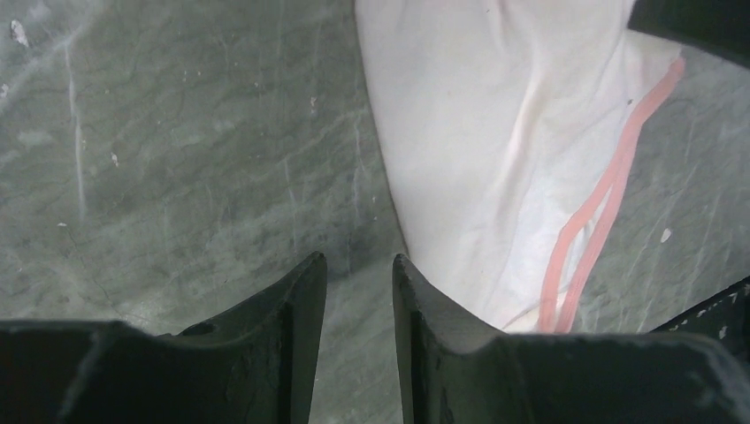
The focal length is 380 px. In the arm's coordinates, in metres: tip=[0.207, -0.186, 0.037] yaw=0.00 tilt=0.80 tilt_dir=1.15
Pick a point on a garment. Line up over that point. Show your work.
Garment: at (516, 86)
Going straight down, the gripper lands at: (336, 242)
Offset right in the image: about 0.093 m
Offset up in the image: about 0.074 m
Image right, in the arm's axes = (cos(yaw), sin(yaw)) = (cos(0.00), sin(0.00)) = (1.000, 0.000)
Image up, in the arm's axes = (-sin(yaw), cos(yaw)) = (0.000, 1.000)
Move = offset right * image right + offset up * image up = 0.093 * (1.000, 0.000) + 0.074 * (0.000, 1.000) = (0.093, 0.074) m
New position = tip + move = (0.207, -0.186) + (0.093, 0.074) = (0.300, -0.112) m
Length of the move = sqrt(0.093^2 + 0.074^2) = 0.119 m
Lined up before the move (within 0.02 m)? 0.119 >= 0.02, so no
